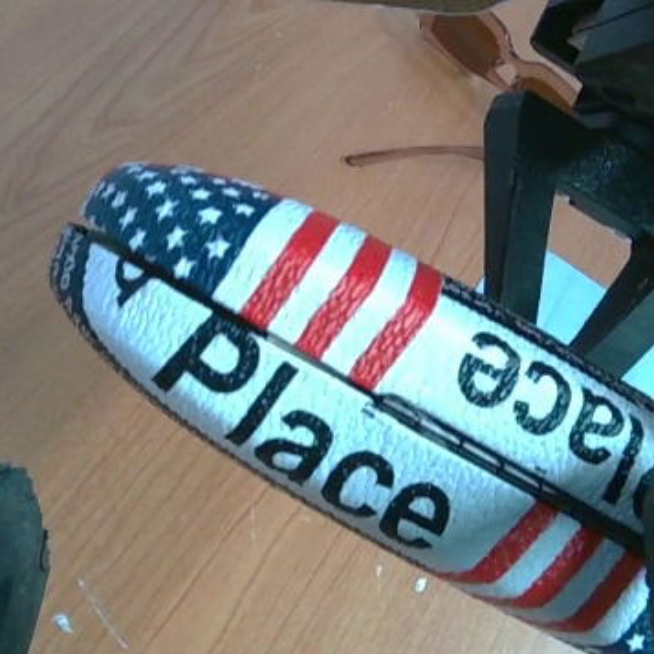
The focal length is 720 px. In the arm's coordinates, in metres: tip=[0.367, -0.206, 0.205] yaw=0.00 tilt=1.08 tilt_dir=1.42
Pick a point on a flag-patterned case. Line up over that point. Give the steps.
Flag-patterned case: pixel (361, 378)
Spot straight below the gripper: (339, 514)
Offset right in the image: about -0.002 m
Offset up in the image: about 0.010 m
Image right, in the arm's axes = (cos(yaw), sin(yaw)) = (cos(0.00), sin(0.00)) = (1.000, 0.000)
Image up, in the arm's axes = (-sin(yaw), cos(yaw)) = (0.000, 1.000)
Move = offset right * image right + offset up * image up = -0.002 * (1.000, 0.000) + 0.010 * (0.000, 1.000) = (-0.002, 0.010) m
Target = tip + move = (0.367, -0.206) + (-0.002, 0.010) = (0.365, -0.196) m
Length of the move = sqrt((-0.002)^2 + 0.010^2) = 0.010 m
Lined up to begin with (within 0.02 m)? 0.010 < 0.02, so yes
